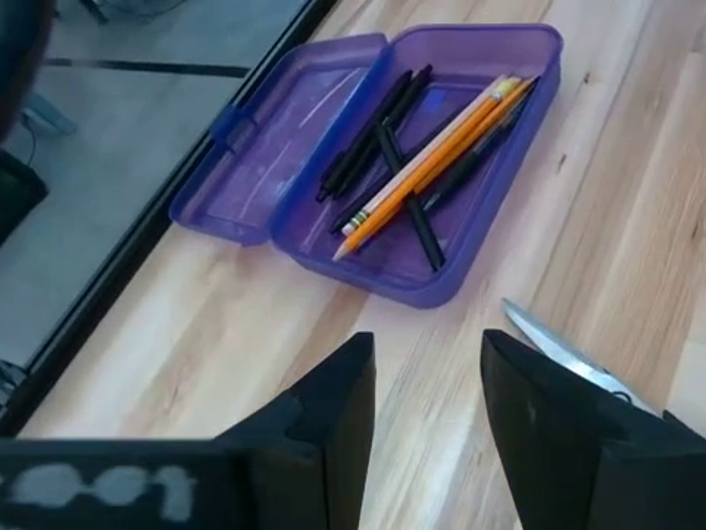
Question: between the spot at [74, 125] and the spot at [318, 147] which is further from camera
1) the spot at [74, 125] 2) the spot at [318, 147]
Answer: 1) the spot at [74, 125]

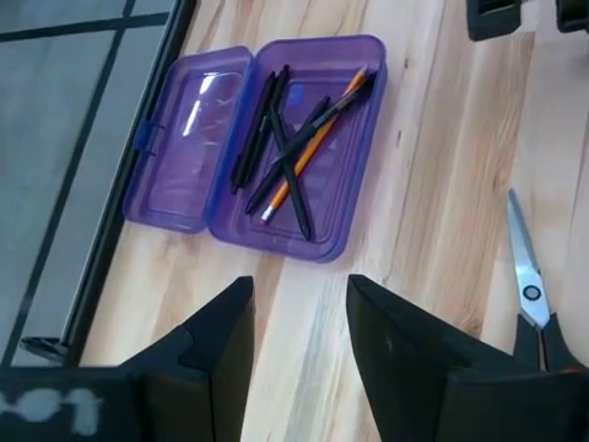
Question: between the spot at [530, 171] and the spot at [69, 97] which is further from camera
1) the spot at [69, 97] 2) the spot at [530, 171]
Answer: 1) the spot at [69, 97]

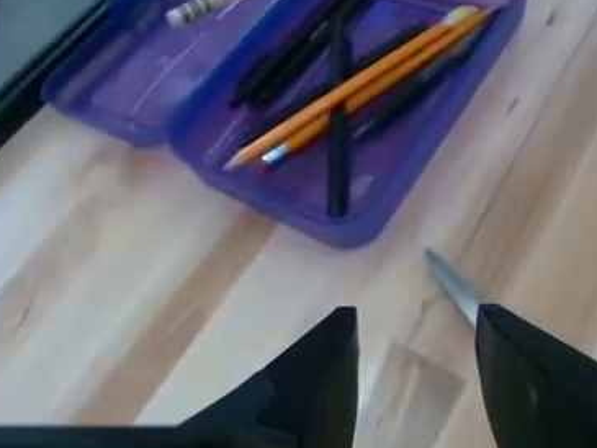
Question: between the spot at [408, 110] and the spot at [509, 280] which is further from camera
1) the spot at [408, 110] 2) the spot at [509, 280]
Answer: 1) the spot at [408, 110]

